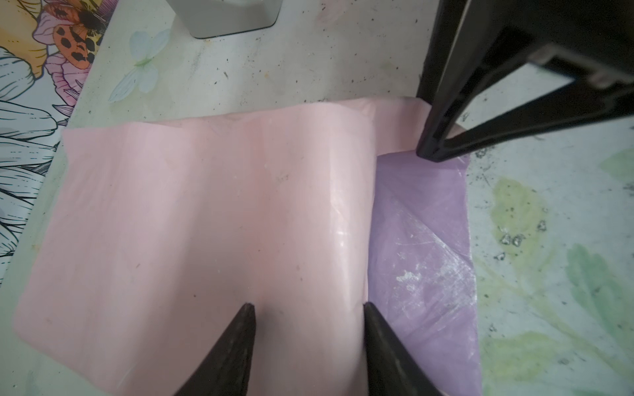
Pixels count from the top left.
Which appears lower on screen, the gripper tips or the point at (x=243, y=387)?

The point at (x=243, y=387).

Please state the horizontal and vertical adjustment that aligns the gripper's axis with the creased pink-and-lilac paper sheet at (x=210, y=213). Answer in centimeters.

5.0 cm to the left, 2.7 cm up.

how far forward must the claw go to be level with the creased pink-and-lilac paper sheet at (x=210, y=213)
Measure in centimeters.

Approx. 3.7 cm.

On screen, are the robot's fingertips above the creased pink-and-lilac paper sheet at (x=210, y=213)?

No.

